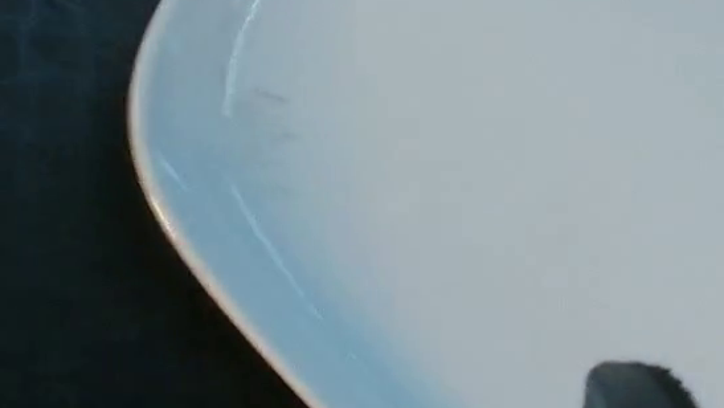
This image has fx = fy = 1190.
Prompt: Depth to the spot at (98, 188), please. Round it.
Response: Approximately 23 cm.

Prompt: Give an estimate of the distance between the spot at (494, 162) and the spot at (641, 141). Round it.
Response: Approximately 4 cm.

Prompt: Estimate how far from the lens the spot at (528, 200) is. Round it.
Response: Approximately 26 cm.

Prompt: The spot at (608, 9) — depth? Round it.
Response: Approximately 27 cm.

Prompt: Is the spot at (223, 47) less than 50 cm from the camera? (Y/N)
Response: Y.

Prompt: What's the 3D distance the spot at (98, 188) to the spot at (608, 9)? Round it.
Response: Approximately 12 cm.

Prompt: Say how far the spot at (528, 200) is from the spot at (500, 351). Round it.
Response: Approximately 3 cm.

